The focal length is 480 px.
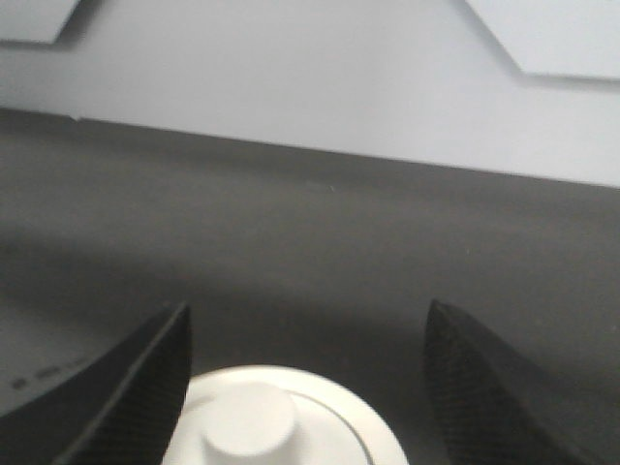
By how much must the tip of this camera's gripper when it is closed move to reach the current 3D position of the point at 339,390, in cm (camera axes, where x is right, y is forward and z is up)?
(0.9, 2.7, -2.3)

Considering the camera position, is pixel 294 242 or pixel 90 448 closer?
pixel 90 448

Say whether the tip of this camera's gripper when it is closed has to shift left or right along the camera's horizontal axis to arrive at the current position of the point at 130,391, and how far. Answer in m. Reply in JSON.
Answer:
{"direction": "left", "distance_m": 0.033}

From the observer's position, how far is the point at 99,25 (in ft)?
2.547

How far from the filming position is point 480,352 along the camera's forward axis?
97mm

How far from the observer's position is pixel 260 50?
0.687 meters

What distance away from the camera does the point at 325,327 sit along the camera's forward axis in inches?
12.26

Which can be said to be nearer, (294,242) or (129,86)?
(294,242)

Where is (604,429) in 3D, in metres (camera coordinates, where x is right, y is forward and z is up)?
(0.042, 0.069, -0.030)

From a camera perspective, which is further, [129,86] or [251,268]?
[129,86]

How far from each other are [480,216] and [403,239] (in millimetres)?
105

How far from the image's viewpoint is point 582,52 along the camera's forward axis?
524 millimetres

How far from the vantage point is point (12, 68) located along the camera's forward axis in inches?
35.15

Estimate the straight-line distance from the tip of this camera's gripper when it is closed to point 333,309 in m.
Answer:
0.214

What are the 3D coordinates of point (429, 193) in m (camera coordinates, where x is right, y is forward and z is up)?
(0.136, 0.547, 0.030)

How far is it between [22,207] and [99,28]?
423 millimetres

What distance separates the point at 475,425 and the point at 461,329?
0.020 metres

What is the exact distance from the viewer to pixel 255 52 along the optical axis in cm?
69.0

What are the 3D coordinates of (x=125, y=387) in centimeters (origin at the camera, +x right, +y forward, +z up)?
(-3.4, 8.7, -3.1)

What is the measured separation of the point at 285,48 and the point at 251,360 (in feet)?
1.660

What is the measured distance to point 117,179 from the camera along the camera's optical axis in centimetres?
57.0

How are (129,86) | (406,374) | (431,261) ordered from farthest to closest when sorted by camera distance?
(129,86) > (431,261) > (406,374)

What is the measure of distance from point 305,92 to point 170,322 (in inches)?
23.44

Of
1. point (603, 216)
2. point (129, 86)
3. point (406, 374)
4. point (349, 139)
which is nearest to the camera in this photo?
point (406, 374)

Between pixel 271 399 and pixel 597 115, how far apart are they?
1.893 feet

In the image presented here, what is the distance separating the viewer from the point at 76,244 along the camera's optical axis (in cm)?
41.2

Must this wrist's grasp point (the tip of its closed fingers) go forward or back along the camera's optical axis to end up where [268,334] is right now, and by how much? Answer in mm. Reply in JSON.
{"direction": "forward", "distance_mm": 183}
